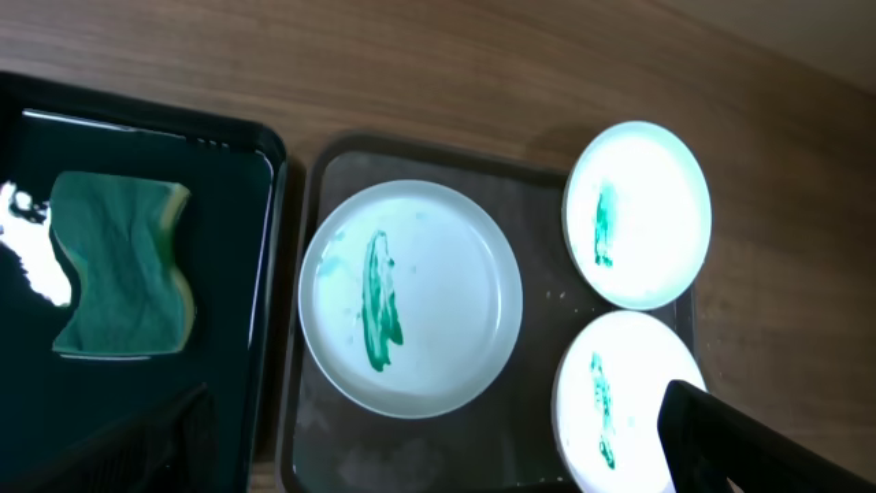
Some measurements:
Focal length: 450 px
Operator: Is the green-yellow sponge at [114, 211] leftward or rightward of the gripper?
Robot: Left
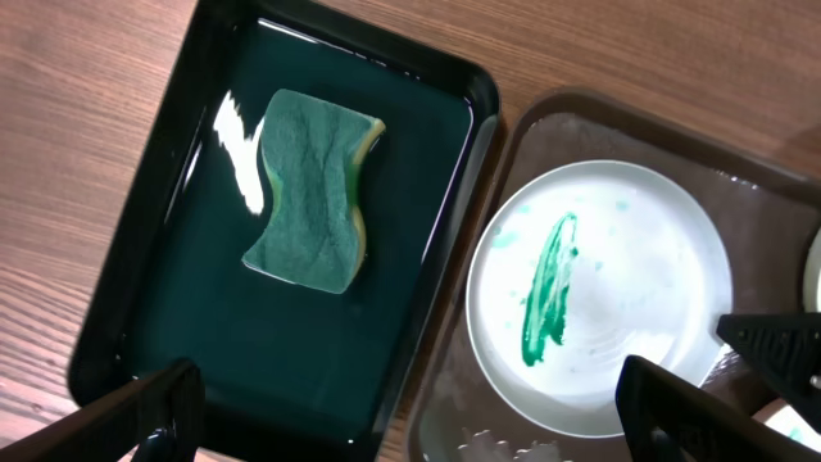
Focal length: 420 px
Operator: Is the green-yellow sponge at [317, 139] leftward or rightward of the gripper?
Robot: Left
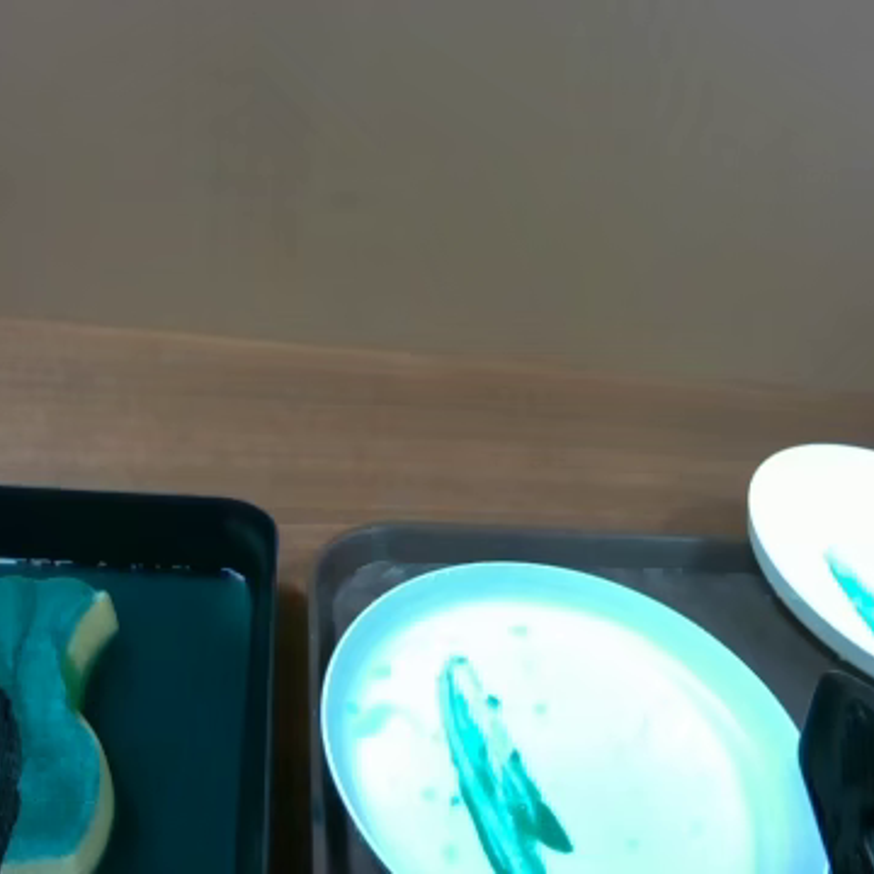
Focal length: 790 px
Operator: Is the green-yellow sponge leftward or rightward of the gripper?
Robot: Left
